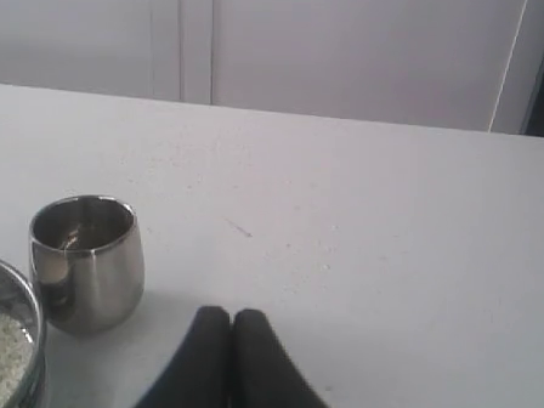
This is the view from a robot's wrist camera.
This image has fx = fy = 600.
In this image, which is closer: the small steel cup at pixel (88, 262) or the sieve at pixel (20, 392)? Use a full sentence.
Answer:
Of the sieve at pixel (20, 392) and the small steel cup at pixel (88, 262), the one nearer the lens is the sieve.
In this image, which is closer: the point at (83, 217) or the point at (73, 40)? Use a full sentence.
Answer:
Of the point at (73, 40) and the point at (83, 217), the one nearer the lens is the point at (83, 217).
In this image, which is closer: the point at (113, 162) or the point at (292, 249)? Use a full sentence.
Answer:
Of the point at (292, 249) and the point at (113, 162), the one nearer the lens is the point at (292, 249).
In this image, which is closer: the point at (78, 406) or the point at (66, 33)? Use a full sentence.
Answer:
Of the point at (66, 33) and the point at (78, 406), the one nearer the lens is the point at (78, 406).
please estimate depth for the point at (300, 146)
Roughly is fine. Use a full sentence.
Answer:
Along the camera's viewing axis, the point at (300, 146) is 0.70 m out.
